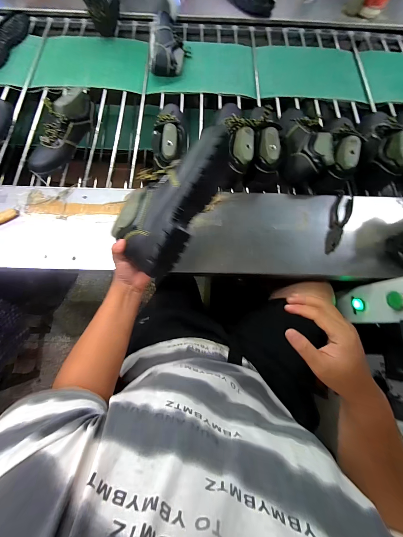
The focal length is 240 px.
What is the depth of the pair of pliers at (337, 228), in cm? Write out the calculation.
Edge pixels: (342, 194), (327, 255)
Real span across the view: about 17.5 cm
Span in pixels = sqrt((342 - 327)^2 + (255 - 194)^2) = 63 px
Depth = focal length * real span / span in pixels = 240 * 17.5 / 63 = 66.7 cm
